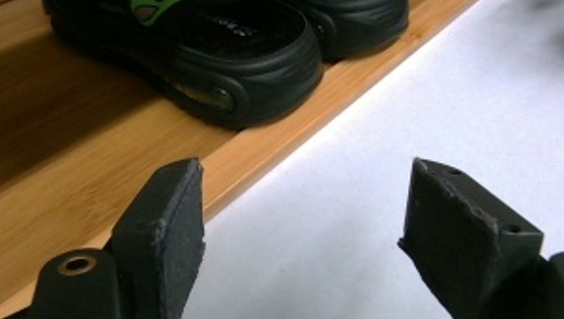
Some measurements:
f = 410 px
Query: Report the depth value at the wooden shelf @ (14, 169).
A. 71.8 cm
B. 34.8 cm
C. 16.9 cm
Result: C
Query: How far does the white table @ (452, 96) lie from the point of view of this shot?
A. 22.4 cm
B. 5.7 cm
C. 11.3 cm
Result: A
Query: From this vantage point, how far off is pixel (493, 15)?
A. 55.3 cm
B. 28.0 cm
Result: B
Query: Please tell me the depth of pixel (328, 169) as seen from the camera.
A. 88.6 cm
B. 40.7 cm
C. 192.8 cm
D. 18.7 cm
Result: D
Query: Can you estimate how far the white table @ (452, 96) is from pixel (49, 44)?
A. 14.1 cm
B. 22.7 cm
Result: B
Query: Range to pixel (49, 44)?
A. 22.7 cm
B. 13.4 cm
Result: A
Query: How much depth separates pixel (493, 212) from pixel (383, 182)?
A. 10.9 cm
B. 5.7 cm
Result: A
